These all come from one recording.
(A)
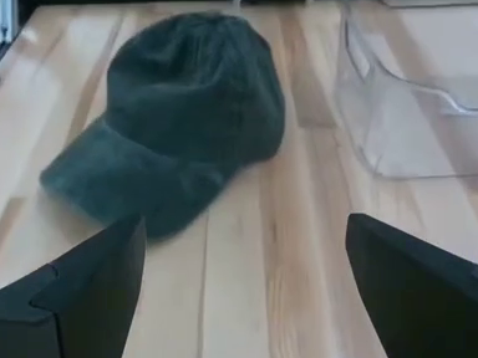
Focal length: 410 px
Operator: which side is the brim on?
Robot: Left.
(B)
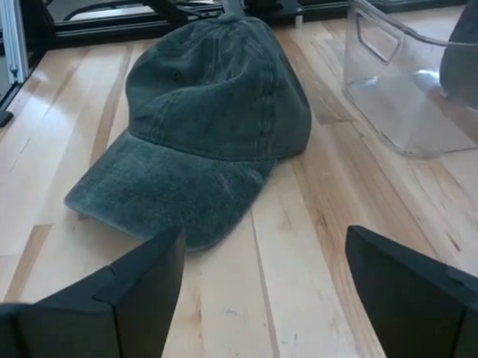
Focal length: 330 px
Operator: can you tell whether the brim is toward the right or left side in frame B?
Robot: Left.
